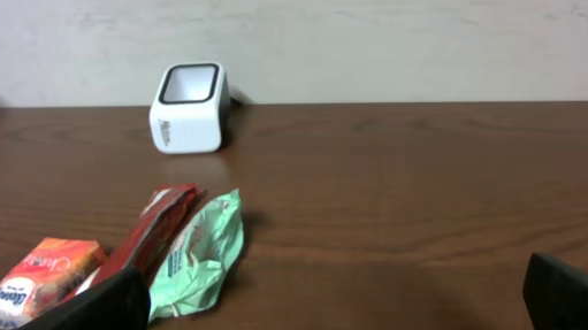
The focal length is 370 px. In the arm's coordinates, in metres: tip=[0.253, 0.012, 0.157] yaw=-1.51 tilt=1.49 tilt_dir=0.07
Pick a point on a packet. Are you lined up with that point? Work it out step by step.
Packet: pixel (205, 250)
Going straight down, the gripper lands: below the image
Offset right in the image ≈ -0.101 m
Offset up in the image ≈ 0.149 m
Image right, in the arm's axes = (cos(yaw), sin(yaw)) = (cos(-1.51), sin(-1.51)) = (0.061, -0.998)
Image up, in the arm's axes = (-sin(yaw), cos(yaw)) = (0.998, 0.061)
Move = offset right × image right + offset up × image up = -0.101 × (0.061, -0.998) + 0.149 × (0.998, 0.061) = (0.143, 0.110) m
New position = tip + move = (0.253, 0.012) + (0.143, 0.110) = (0.396, 0.122) m
Distance to move = √(0.143² + 0.110²) = 0.180 m
Lined up (within 0.02 m)? 0.180 ≥ 0.02, so no
